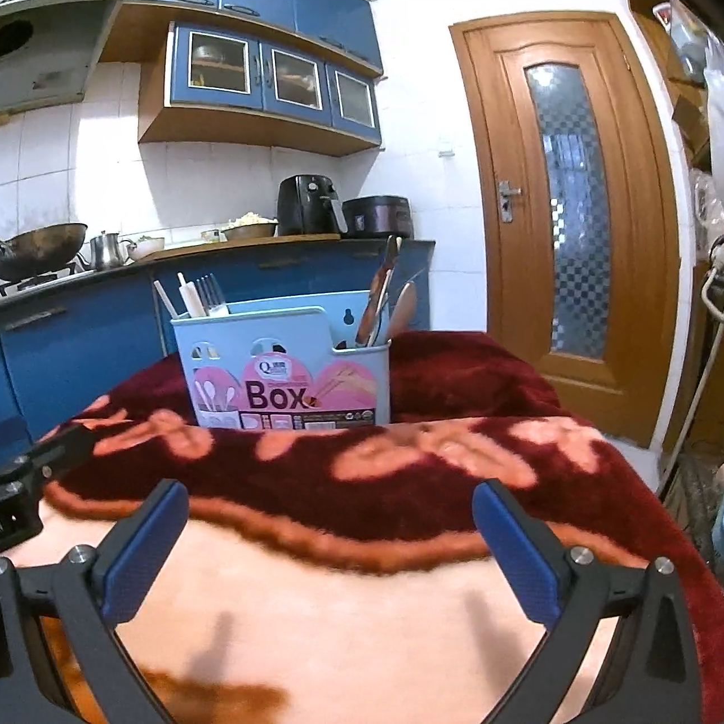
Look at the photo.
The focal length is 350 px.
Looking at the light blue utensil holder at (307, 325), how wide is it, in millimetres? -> Approximately 123 mm
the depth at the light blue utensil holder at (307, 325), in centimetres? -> Approximately 26.4 cm
